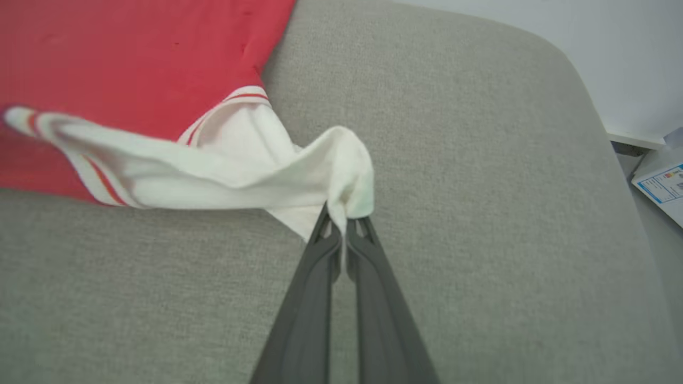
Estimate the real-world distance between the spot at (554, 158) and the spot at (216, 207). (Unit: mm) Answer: Approx. 257 mm.
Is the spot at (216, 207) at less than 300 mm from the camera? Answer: Yes.
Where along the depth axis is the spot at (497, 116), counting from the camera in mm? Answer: Approx. 221 mm.
